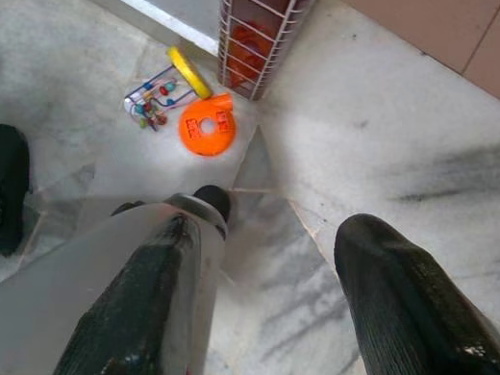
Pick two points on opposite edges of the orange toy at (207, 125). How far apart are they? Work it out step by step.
Actual size ≈ 8.5 cm
Edges: (180, 129), (233, 122)
Size in pixels = sqrt((233 - 180)^2 + (129 - 122)^2) = 53 px
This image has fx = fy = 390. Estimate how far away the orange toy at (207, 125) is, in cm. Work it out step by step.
Distance = focal length * actual size / size in pixels = 390 * 8.5 / 53 = 62.5 cm
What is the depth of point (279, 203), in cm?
64.4
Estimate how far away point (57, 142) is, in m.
0.628
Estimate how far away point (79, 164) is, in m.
0.632
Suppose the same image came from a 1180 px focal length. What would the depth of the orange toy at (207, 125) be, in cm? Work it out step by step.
Distance = focal length * actual size / size in pixels = 1180 * 8.5 / 53 = 189.2 cm
